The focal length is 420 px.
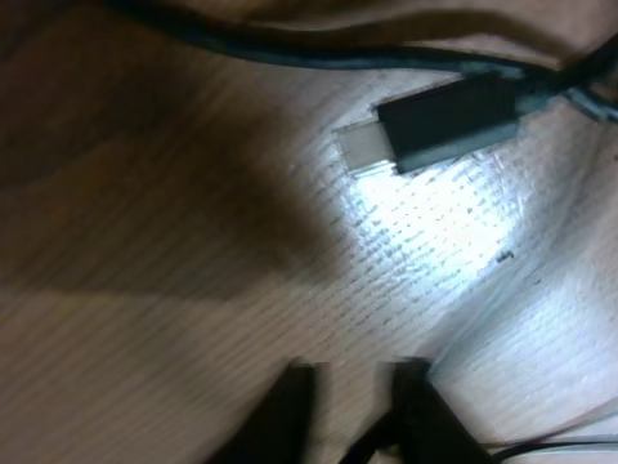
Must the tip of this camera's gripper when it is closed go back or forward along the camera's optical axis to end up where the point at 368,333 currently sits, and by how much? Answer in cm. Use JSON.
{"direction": "forward", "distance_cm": 2.9}

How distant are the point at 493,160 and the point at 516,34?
0.03 meters

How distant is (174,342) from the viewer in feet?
0.38

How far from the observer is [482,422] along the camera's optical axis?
158 mm

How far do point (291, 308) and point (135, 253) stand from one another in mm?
41

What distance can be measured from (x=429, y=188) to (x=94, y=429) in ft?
0.39

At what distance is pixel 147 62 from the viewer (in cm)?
8.0

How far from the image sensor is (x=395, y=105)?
6.0 centimetres

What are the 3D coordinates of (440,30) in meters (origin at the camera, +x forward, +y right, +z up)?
(0.083, 0.027, 0.041)

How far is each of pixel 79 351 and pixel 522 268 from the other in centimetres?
12.4

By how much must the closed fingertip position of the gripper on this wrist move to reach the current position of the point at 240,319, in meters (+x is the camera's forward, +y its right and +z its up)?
(0.019, -0.027, 0.011)

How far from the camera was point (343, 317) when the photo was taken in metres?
0.12

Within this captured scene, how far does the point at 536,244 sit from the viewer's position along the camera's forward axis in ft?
0.38

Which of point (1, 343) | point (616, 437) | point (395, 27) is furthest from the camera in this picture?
point (616, 437)

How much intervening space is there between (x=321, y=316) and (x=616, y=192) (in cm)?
9.1

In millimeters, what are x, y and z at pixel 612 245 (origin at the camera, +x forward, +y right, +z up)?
(120, 94, -4)

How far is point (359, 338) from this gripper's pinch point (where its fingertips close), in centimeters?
3.0

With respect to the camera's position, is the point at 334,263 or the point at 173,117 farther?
the point at 334,263

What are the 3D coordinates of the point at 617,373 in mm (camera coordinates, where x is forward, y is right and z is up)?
(157, 126, -58)

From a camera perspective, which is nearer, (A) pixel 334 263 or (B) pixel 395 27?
(B) pixel 395 27

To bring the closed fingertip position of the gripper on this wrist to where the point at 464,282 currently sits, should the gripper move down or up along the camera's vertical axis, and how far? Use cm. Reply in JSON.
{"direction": "up", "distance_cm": 1.9}

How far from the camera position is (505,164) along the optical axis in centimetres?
10.1

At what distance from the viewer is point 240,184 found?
95 millimetres

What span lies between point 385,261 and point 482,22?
2.38 inches

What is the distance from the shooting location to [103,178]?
9.0 cm

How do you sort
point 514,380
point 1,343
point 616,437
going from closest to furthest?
1. point 1,343
2. point 514,380
3. point 616,437

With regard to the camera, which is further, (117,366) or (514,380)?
(514,380)
